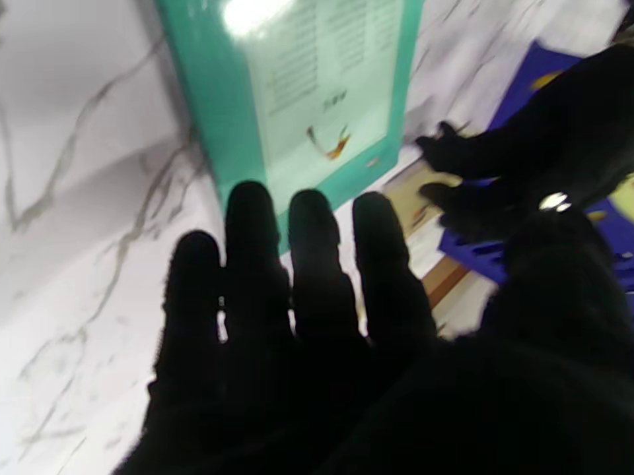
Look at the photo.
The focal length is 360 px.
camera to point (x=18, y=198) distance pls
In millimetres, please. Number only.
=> 106
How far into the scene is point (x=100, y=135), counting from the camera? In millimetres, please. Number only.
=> 117
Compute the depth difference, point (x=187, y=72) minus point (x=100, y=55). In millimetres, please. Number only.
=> 26
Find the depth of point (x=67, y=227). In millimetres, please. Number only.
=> 123
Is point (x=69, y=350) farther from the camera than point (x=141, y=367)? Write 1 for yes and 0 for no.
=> 0
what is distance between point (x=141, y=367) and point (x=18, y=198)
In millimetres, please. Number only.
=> 117
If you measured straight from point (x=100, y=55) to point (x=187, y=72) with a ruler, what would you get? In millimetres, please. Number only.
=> 32
